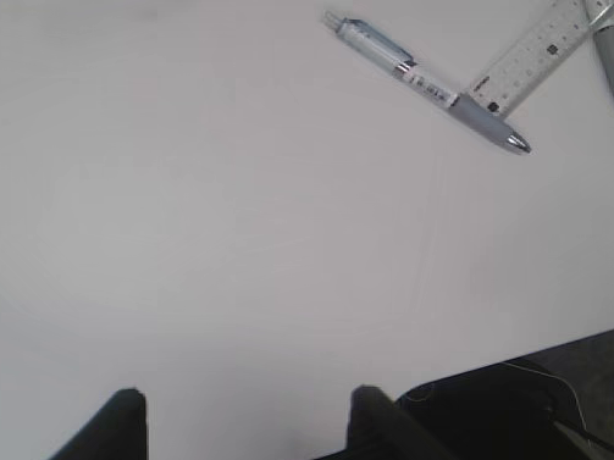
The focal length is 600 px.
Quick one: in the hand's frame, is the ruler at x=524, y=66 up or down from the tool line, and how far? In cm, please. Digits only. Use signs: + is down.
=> -5.8
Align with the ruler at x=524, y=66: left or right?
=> right
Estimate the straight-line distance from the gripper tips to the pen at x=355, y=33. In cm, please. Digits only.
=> 31.0
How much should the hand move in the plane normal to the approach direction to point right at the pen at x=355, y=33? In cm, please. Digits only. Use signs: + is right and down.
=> (6.8, -7.7)
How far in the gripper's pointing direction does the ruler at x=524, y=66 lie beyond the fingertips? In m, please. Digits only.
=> 0.294
